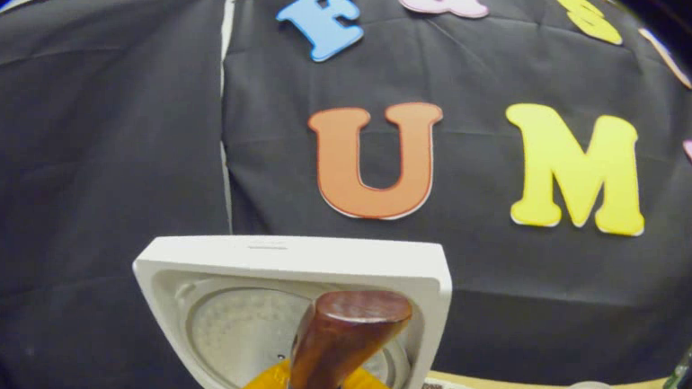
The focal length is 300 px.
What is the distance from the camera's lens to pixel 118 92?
613mm

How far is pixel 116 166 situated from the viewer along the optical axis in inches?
24.01

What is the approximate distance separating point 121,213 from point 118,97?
0.407 metres

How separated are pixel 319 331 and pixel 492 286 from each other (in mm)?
598

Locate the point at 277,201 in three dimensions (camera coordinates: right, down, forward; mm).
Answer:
(-170, 18, 706)

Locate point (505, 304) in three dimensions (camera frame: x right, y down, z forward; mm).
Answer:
(360, 246, 519)

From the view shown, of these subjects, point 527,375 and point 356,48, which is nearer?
point 527,375

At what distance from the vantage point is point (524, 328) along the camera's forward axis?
48.9 cm

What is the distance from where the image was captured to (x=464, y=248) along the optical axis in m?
0.577

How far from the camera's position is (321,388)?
0.080 meters

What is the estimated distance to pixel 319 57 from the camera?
703mm

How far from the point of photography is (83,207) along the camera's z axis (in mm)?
515

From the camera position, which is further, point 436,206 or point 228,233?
point 228,233

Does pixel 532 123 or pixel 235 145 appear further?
pixel 235 145

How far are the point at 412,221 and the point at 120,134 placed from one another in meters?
0.825

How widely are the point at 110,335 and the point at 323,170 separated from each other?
779 millimetres

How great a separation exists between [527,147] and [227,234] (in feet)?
2.554

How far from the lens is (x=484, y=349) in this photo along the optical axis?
0.518 metres

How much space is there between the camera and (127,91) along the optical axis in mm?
636

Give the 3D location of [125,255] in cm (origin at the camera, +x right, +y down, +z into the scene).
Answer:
(-59.5, 16.0, 59.9)

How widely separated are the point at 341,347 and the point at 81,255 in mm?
792
